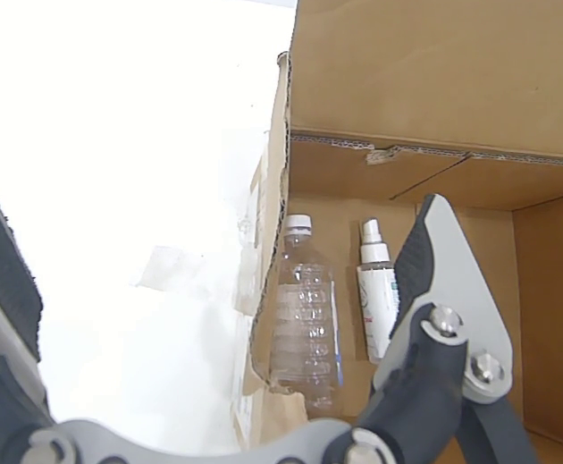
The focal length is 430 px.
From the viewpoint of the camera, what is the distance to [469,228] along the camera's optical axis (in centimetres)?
50.9

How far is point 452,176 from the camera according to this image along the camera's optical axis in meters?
0.399

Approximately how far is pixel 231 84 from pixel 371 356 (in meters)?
0.328

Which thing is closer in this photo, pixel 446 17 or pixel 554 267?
pixel 446 17

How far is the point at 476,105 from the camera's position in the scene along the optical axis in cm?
31.9

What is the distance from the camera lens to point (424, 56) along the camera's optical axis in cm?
29.1

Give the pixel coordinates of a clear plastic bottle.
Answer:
(307,318)

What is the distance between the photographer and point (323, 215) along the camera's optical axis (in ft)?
1.571

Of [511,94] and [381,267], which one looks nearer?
[511,94]

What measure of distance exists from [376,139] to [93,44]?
353 mm

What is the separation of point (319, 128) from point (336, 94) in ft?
0.096

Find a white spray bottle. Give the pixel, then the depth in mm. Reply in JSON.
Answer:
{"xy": [376, 292], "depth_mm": 440}

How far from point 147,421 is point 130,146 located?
0.284m

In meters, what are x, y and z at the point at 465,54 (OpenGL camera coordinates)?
(0.123, 0.118, -0.292)

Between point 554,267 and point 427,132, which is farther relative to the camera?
point 554,267

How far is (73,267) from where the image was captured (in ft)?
1.394

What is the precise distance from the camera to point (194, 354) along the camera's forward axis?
0.439m

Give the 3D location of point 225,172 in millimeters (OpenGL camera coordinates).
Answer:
(-61, 66, -469)

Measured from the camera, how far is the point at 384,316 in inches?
17.27
